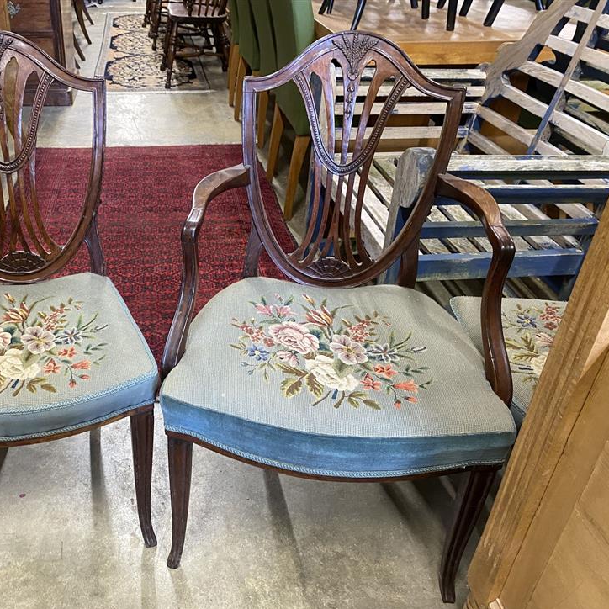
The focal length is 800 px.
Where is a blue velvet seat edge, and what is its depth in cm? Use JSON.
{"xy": [336, 446], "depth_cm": 124.2}
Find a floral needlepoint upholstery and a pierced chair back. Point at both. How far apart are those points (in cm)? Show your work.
Floral needlepoint upholstery: at (336, 382), depth ≈ 131.1 cm
Pierced chair back: at (345, 155), depth ≈ 155.5 cm
Gap across the image ≈ 42.4 cm
Depth gap = 155.5 - 131.1 = 24.4 cm
Straight-line distance = √(gap across the image² + depth gap²) = √(42.4² + 24.4²) = 48.9 cm
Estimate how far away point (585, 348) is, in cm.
101.4
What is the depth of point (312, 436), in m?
1.237
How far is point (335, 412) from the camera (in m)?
1.255
